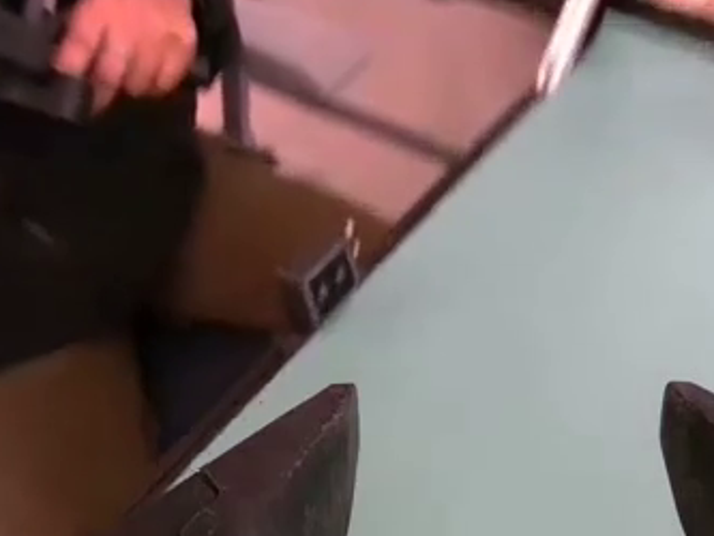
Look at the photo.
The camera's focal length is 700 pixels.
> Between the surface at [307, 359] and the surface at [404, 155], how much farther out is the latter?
1.302 m
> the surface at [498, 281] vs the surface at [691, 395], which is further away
the surface at [498, 281]
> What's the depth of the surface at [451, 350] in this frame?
0.446 m
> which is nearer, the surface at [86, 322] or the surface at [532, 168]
the surface at [532, 168]
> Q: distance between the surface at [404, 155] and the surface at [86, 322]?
1.083 m
